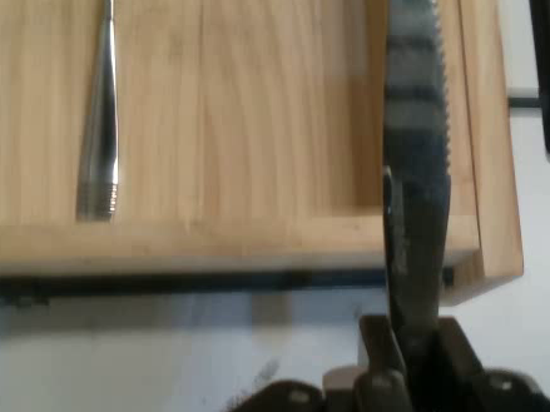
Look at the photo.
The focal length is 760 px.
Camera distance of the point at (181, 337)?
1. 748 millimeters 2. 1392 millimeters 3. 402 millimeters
3.
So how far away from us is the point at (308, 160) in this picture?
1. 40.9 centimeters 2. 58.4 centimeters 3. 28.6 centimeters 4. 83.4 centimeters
1.
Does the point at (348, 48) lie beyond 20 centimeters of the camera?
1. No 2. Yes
2.
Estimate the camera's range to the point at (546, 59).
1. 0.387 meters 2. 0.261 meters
1.
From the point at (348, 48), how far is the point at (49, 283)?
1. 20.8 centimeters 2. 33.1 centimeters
1.
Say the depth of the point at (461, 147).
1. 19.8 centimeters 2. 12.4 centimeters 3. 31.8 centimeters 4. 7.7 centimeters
3.
